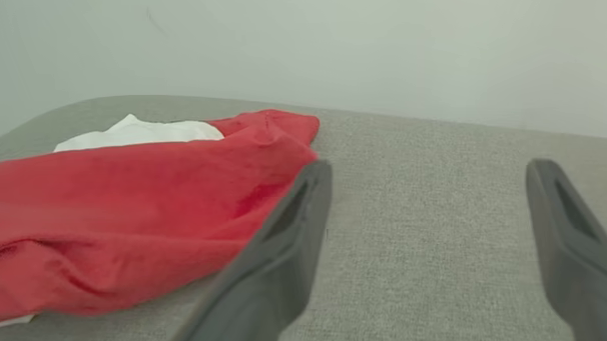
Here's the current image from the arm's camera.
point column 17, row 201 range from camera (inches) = 10.3
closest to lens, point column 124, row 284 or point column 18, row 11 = point column 124, row 284
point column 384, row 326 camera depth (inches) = 9.1
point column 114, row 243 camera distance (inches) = 8.8
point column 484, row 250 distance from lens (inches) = 10.5
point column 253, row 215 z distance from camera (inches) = 10.7
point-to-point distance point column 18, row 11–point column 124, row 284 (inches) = 23.1
